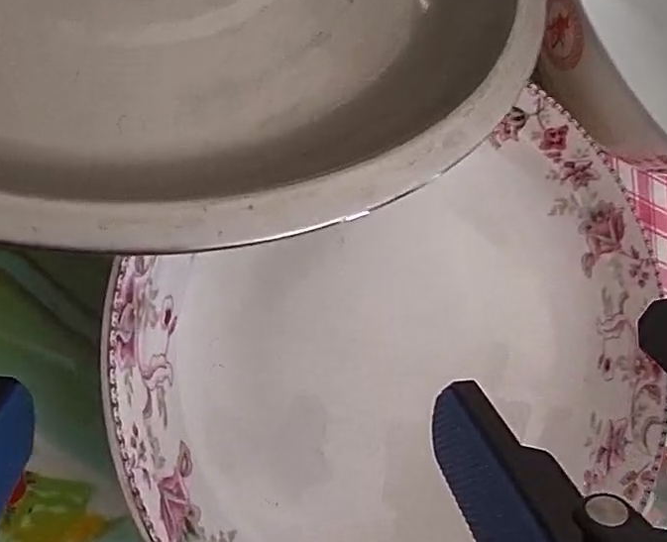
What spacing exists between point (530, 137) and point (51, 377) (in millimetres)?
163

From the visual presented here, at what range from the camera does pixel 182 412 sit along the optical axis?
14.0 cm

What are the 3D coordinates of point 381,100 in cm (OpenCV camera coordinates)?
(1.2, -4.1, 14.4)

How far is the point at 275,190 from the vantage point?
101 millimetres

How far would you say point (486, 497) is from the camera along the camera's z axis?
9.4 centimetres

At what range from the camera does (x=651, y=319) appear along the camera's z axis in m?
0.16

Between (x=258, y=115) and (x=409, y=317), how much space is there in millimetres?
74

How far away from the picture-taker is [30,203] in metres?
0.08

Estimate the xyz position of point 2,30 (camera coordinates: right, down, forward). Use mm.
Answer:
(-78, -57, 121)

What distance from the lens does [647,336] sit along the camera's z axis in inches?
6.47

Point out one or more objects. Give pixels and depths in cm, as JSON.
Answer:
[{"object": "floral plate", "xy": [379, 392], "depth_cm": 16.9}]

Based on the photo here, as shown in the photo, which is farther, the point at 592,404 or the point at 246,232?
the point at 592,404

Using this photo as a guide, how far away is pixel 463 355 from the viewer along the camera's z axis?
18.2 cm

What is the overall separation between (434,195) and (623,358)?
0.09m

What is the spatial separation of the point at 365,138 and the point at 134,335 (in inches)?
2.58

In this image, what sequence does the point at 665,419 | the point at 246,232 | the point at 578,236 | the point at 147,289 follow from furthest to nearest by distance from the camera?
the point at 578,236 > the point at 665,419 > the point at 147,289 > the point at 246,232

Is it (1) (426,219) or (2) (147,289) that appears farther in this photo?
(1) (426,219)

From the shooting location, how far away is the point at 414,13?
16.4 centimetres
